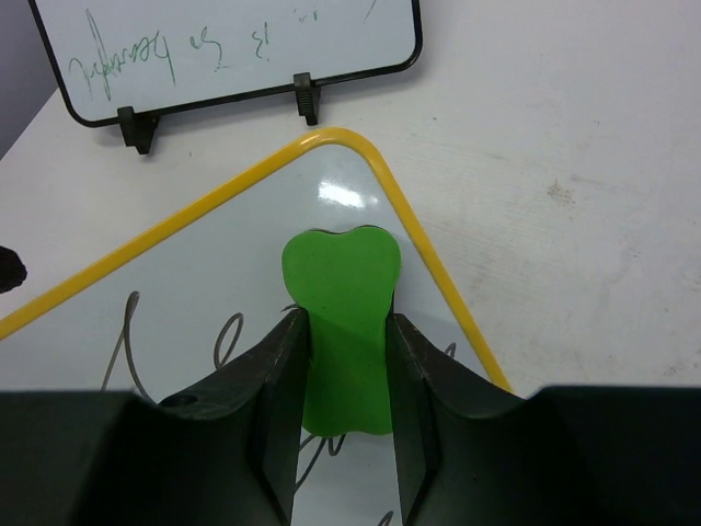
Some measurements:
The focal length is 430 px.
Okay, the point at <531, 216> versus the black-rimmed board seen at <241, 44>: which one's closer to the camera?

point at <531, 216>

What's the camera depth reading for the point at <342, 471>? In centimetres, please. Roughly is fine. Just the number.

17

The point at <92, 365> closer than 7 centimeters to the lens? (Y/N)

N

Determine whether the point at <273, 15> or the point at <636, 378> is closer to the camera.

point at <636, 378>

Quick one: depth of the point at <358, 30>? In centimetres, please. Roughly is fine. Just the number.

32

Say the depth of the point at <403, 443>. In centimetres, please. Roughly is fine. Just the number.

9

